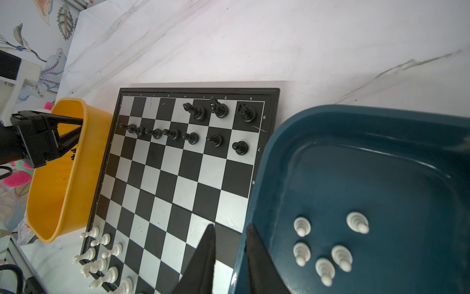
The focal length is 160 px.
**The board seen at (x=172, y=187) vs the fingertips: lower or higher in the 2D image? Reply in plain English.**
The board seen at (x=172, y=187) is higher in the 2D image.

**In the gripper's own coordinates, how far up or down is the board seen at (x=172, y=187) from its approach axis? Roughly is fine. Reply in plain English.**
Shift 8 cm down.

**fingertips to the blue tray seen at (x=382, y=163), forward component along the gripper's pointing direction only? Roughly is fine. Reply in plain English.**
6 cm in the pointing direction.

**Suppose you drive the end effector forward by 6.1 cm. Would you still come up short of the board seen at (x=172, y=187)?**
yes

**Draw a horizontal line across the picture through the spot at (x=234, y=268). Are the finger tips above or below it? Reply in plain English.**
The finger tips appear above the spot at (x=234, y=268) in the picture.

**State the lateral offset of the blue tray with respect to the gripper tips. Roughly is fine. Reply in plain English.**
My estimate is 14 cm right.

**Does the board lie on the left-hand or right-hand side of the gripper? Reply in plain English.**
Left for the board.

